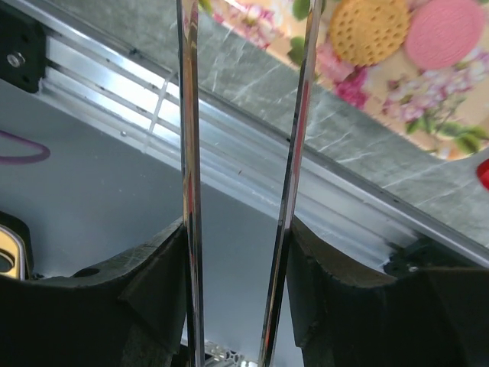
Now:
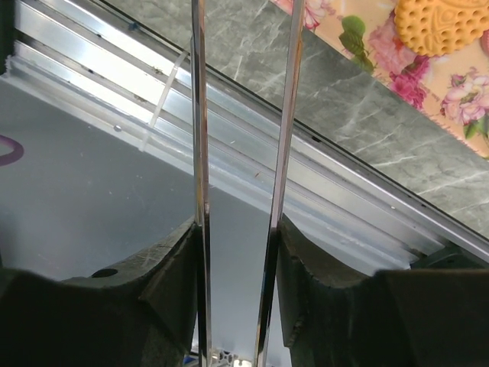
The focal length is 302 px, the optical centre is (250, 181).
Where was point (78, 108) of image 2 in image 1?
[92, 118]
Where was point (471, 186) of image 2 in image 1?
[428, 179]
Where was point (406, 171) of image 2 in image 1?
[368, 166]
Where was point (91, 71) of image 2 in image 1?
[102, 88]
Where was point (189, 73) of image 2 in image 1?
[177, 87]
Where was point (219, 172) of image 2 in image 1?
[208, 170]
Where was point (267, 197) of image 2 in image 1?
[250, 192]
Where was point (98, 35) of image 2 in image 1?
[107, 60]
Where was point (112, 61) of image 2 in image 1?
[118, 79]
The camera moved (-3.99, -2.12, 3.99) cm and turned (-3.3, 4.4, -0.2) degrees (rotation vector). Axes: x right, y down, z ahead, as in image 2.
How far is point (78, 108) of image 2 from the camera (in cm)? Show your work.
In image 1: (92, 118)
Lens distortion: small
Corrected for the turn = (92, 118) rotated by (3.3, -4.4, 0.2) degrees = (59, 96)
Disparity in x = 59 − 78 = -19 px
Pixels from centre = 59 − 250 = -191 px
Depth = (focal length × move right − pixels from centre × move ahead) / disparity = (302 × (-3.99) − (-191) × 3.99) / (-19) = (-1204.98 − (-762.09)) / (-19) = -442.89 / (-19) = 23.3 cm
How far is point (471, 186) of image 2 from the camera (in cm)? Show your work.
In image 1: (428, 179)
Lens distortion: small
Corrected for the turn = (428, 179) rotated by (3.3, -4.4, 0.2) degrees = (398, 163)
Disparity in x = 398 − 471 = -73 px
Pixels from centre = 398 − 250 = 148 px
Depth = (focal length × move right − pixels from centre × move ahead) / disparity = (302 × (-3.99) − 148 × 3.99) / (-73) = (-1204.98 − 590.52) / (-73) = -1795.5 / (-73) = 24.6 cm
